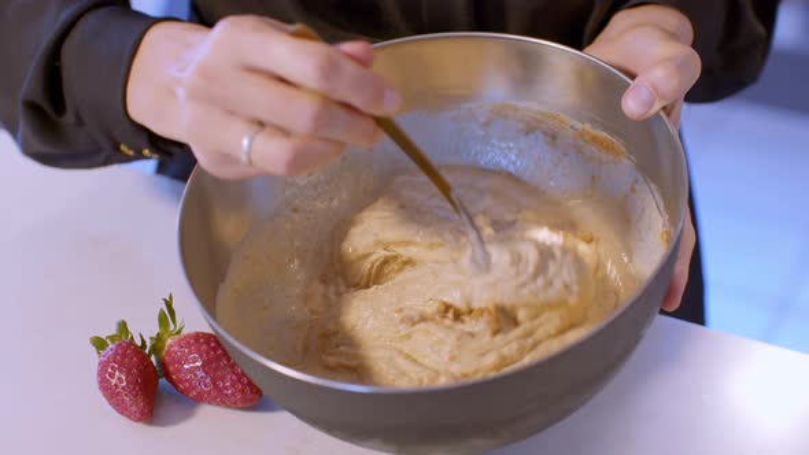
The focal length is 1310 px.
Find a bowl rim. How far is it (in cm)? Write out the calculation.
Position in the image: (464, 381)
Edges: (242, 352), (678, 139)
Apparent span = √((678 − 242)² + (352 − 139)²) = 485 px
Physical span ≈ 19.8 cm
Depth = focal length × physical span / apparent span = 1310 × 19.8 / 485 = 53.5 cm
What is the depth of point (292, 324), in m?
0.664
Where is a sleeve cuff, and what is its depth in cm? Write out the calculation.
Position in the image: (109, 81)
Edges: (92, 10), (128, 159)
Apparent span = √((128 − 92)² + (159 − 10)²) = 153 px
Physical span ≈ 8.1 cm
Depth = focal length × physical span / apparent span = 1310 × 8.1 / 153 = 69.4 cm
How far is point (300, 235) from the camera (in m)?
0.707
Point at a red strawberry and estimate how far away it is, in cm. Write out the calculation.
Position in the image: (200, 365)
Edges: (158, 324), (248, 406)
Apparent span = √((248 − 158)² + (406 − 324)²) = 122 px
Physical span ≈ 6.1 cm
Depth = focal length × physical span / apparent span = 1310 × 6.1 / 122 = 65.5 cm
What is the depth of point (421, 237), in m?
0.687
